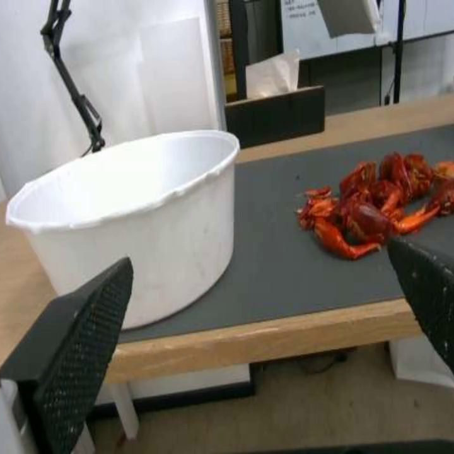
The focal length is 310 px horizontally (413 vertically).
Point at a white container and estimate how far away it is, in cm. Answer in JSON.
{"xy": [164, 222], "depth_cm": 25.4}
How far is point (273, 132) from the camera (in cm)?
72.9
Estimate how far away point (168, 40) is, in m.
0.80
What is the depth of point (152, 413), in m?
1.11
